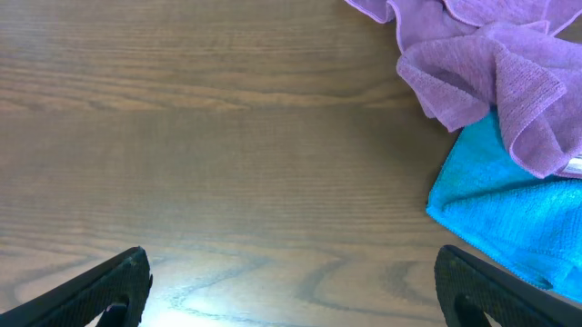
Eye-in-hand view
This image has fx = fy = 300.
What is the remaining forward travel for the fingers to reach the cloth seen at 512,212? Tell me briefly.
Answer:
Roughly 7.5 inches.
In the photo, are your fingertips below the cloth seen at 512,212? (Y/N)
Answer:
Y.
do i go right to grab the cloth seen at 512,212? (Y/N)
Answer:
Y
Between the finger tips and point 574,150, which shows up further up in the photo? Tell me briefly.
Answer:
Point 574,150 is further up in the photo.
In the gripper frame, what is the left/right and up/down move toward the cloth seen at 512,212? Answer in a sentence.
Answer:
The gripper should go 9.3 inches right and 4.1 inches down.
